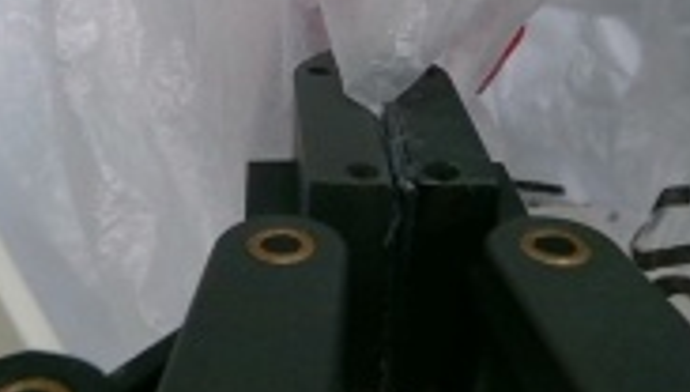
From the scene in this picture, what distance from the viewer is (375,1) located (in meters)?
0.115

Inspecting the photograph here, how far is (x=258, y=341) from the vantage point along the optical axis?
64 millimetres

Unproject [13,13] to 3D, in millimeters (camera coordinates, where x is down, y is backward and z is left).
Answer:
(-56, -243, 103)

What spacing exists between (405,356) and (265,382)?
0.032 metres

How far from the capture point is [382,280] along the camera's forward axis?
86mm

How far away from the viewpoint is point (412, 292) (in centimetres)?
8.6

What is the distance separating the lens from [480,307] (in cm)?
8.1

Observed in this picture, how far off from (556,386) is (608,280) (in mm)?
13

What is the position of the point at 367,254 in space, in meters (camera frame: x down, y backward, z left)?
(0.006, -0.085, -0.002)

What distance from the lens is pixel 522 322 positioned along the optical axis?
70 millimetres

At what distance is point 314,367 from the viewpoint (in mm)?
61

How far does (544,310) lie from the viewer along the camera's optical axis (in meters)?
0.069

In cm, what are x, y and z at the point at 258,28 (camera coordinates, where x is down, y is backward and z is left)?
(-2.9, -13.7, 1.5)

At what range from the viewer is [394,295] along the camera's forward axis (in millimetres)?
88
